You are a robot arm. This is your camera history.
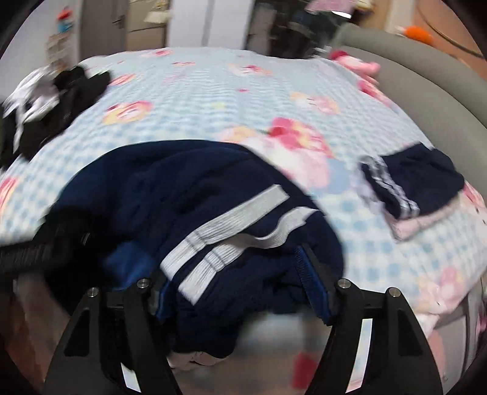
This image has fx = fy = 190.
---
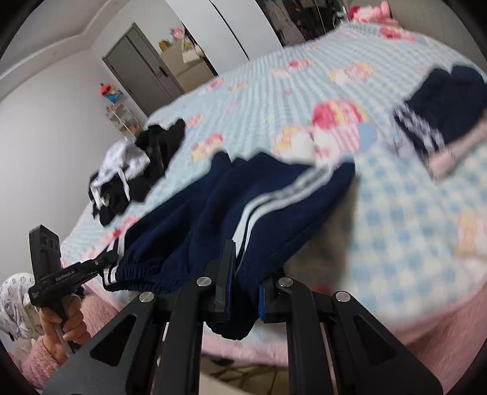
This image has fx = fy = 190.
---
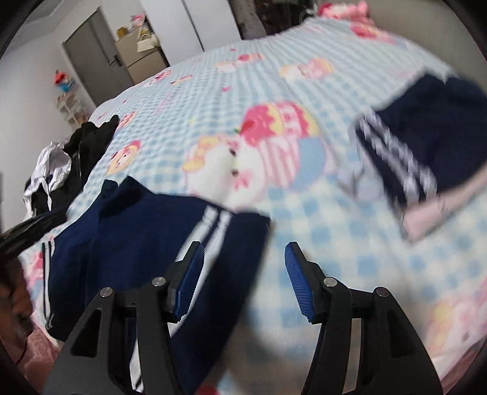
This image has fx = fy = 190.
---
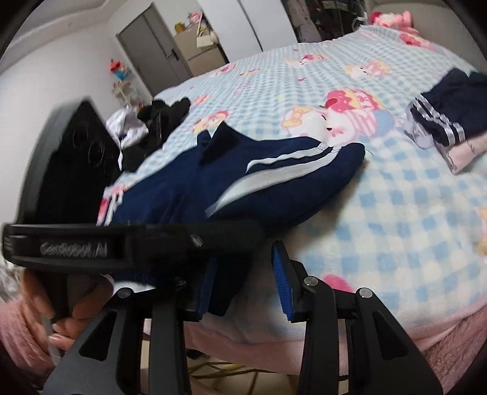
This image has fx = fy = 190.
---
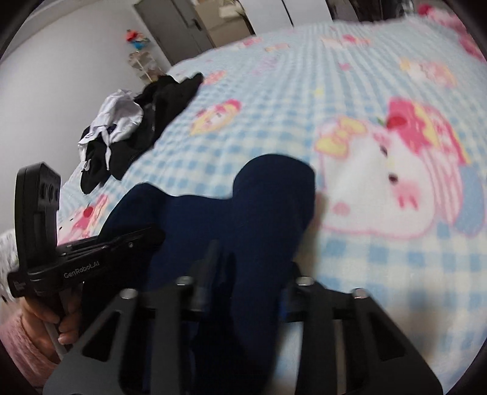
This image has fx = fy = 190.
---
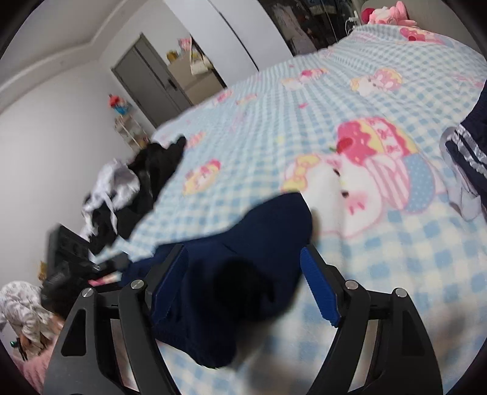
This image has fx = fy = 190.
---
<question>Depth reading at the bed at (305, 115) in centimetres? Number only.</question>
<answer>35.7</answer>
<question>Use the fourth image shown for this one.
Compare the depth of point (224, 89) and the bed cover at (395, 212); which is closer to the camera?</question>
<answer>bed cover at (395, 212)</answer>
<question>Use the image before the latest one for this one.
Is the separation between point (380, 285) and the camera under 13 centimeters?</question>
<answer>yes</answer>
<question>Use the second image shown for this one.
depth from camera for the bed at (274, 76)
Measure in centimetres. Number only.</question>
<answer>66.6</answer>
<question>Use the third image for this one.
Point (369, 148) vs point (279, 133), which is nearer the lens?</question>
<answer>point (369, 148)</answer>
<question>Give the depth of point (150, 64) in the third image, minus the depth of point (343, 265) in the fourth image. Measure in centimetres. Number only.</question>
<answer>135.2</answer>
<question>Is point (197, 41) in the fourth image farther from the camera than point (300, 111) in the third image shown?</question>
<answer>yes</answer>
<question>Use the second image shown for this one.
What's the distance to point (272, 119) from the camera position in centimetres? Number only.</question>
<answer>40.7</answer>
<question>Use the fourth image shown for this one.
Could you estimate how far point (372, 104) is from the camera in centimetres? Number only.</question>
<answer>23.5</answer>
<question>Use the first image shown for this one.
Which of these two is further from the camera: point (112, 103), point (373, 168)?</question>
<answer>point (112, 103)</answer>
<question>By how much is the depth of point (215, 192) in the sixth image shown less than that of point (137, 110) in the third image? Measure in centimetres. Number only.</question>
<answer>28.9</answer>
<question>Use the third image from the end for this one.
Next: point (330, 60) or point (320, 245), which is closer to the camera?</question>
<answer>point (320, 245)</answer>
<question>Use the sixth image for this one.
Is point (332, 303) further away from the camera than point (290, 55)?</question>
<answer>no</answer>
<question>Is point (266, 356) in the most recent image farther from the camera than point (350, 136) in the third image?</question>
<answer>no</answer>
